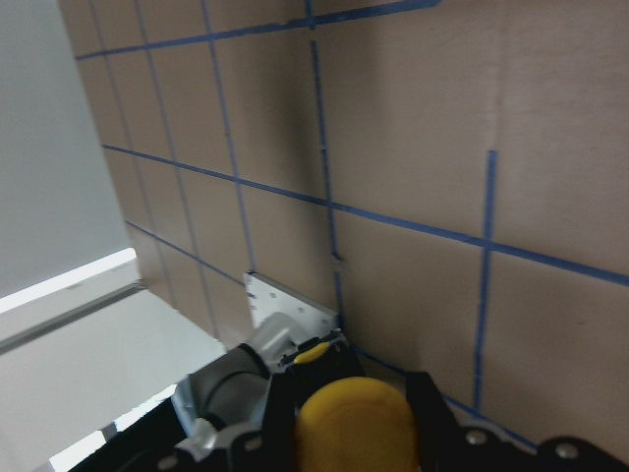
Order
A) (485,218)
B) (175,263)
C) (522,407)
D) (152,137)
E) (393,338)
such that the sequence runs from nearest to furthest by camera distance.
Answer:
1. (485,218)
2. (522,407)
3. (393,338)
4. (152,137)
5. (175,263)

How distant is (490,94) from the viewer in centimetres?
41.8

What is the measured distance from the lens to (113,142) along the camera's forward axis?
3.940 ft

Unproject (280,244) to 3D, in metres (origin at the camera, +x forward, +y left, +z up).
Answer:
(0.785, 0.060, -0.012)

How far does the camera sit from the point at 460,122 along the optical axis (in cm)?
45.1

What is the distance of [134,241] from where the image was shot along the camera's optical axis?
4.513ft

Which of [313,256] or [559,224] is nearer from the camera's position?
[559,224]

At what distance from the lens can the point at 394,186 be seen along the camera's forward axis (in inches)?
21.49

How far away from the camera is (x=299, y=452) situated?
0.127 meters

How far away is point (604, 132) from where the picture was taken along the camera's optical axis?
362 millimetres

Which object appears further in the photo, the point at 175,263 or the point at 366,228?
the point at 175,263

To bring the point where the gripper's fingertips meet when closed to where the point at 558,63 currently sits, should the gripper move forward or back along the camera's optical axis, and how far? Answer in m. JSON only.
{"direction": "forward", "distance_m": 0.207}

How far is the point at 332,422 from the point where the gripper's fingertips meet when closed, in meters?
0.033

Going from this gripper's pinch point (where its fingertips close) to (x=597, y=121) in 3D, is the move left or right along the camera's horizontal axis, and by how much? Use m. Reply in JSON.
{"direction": "right", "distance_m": 0.212}

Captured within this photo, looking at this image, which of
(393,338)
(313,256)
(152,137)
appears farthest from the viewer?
(152,137)

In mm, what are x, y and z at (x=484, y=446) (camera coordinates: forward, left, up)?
(108, -40, -50)

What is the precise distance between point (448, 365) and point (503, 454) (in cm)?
51.9

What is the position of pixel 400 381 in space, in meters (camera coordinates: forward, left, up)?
(0.686, -0.127, -0.216)

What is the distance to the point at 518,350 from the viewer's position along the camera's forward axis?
504mm

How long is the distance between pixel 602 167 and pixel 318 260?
1.401ft

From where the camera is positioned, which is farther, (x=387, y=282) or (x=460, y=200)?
(x=387, y=282)

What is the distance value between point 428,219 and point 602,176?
0.189 m

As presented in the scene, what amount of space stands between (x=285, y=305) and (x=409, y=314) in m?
0.274

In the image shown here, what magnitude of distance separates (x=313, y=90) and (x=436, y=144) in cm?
19.1

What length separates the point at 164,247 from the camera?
3.936ft

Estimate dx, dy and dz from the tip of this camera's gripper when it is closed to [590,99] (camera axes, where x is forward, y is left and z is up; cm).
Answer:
(20.0, -20.5, 16.7)

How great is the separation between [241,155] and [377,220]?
0.971 feet
